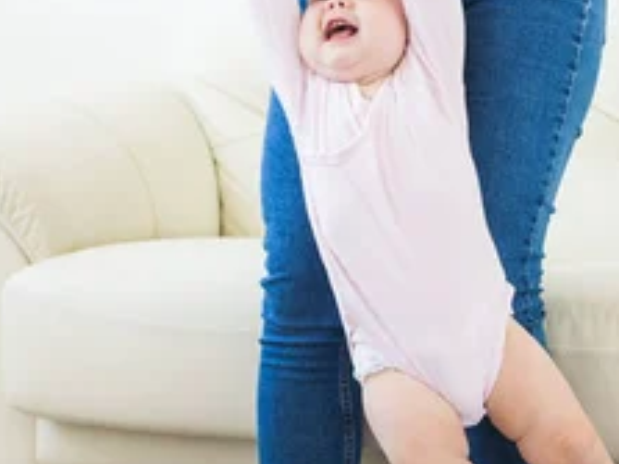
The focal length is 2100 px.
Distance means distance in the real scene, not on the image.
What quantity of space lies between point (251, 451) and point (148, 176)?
1.63 ft

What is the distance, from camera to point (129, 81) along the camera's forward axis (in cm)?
280

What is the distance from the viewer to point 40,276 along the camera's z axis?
2305mm

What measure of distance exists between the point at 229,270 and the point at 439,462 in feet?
1.46

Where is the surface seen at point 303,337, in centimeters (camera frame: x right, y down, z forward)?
(-1, 10, 202)

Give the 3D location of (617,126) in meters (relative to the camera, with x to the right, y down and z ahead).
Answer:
(0.39, -0.13, 2.66)

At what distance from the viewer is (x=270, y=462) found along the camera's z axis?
80.3 inches

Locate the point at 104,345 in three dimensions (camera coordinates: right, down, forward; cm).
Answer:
(-22, 12, 222)

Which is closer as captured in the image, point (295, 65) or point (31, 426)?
point (295, 65)

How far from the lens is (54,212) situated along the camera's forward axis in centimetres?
239

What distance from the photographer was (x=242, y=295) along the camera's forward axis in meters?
2.18

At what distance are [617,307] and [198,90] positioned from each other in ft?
3.04

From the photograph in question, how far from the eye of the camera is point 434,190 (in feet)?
6.09

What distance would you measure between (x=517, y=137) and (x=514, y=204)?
0.20 ft

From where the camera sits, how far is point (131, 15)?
3253 mm

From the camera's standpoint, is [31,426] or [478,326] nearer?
[478,326]

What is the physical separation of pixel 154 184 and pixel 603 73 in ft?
1.92

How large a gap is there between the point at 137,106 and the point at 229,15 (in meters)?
0.50

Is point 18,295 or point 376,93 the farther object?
point 18,295

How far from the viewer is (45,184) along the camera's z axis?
2397 millimetres

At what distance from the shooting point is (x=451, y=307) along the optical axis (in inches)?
73.3
